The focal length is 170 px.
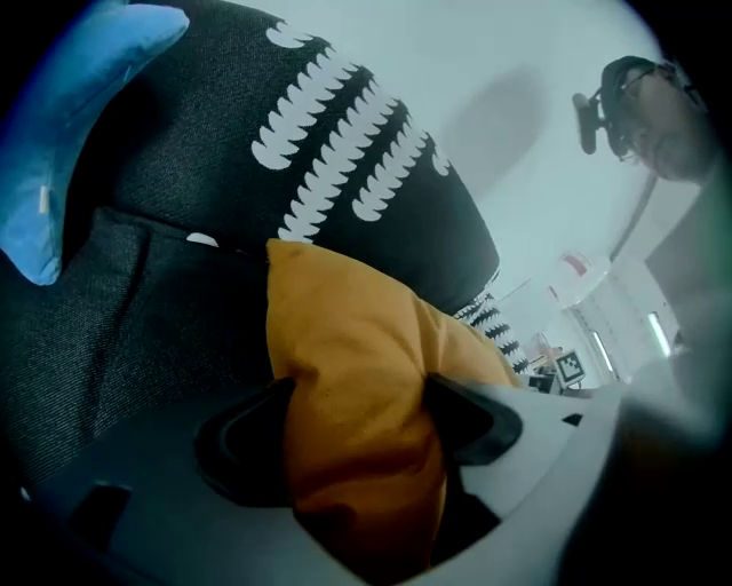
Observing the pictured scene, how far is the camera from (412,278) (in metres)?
0.333

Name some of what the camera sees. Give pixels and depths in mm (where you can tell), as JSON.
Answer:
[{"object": "orange cushion", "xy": [342, 367]}, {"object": "black backrest", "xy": [376, 184], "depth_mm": 204}]

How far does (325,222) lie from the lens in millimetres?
212

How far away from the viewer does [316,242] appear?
22.3cm

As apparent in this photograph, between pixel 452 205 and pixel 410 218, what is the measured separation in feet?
0.318

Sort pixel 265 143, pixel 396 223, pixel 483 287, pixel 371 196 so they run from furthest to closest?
pixel 483 287 → pixel 396 223 → pixel 371 196 → pixel 265 143

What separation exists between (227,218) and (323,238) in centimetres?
12.2

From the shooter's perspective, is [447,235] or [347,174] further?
[447,235]

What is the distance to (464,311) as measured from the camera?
19.66 inches

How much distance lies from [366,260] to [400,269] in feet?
0.245

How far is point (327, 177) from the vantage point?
179 mm

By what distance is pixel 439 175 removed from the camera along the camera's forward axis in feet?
0.741

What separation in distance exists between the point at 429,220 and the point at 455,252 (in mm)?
121

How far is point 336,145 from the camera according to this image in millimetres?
159

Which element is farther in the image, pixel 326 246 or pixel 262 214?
pixel 326 246

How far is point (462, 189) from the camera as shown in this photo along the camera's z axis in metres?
0.265

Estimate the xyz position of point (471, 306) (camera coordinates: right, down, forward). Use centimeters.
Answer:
(35.7, 3.8, 49.7)

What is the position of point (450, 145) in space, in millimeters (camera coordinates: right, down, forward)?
(159, -264, 230)
